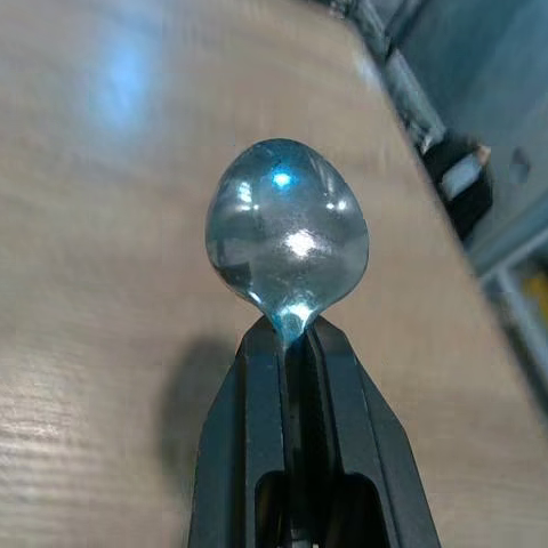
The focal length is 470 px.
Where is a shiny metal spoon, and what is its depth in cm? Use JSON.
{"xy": [287, 240], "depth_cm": 10.4}
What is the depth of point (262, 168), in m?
0.115
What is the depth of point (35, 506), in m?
0.099
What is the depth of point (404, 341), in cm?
15.6
